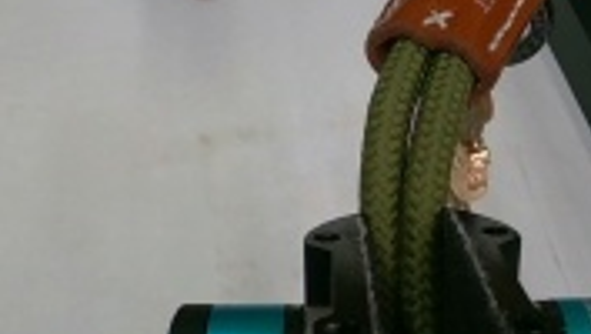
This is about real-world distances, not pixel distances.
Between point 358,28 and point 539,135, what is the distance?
0.321ft

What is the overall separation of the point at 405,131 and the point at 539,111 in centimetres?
22.7

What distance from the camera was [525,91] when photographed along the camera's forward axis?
312mm

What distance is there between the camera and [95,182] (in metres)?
0.292

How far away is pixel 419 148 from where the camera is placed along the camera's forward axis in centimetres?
9.3

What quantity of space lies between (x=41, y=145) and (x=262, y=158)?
0.301 feet

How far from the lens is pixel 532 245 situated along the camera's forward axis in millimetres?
263

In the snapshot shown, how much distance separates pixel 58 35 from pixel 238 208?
13.5 centimetres

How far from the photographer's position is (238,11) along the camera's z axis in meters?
0.353

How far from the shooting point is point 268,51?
335 mm

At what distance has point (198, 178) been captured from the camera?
0.953ft

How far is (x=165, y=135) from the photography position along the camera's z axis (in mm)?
306

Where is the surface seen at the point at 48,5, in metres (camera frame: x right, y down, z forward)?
(-0.117, -0.076, 0.363)

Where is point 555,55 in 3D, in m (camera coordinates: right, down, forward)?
(0.115, -0.049, 0.322)

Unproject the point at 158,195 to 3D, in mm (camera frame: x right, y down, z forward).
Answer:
(-53, 12, 286)

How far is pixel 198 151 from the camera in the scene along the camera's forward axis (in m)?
0.299
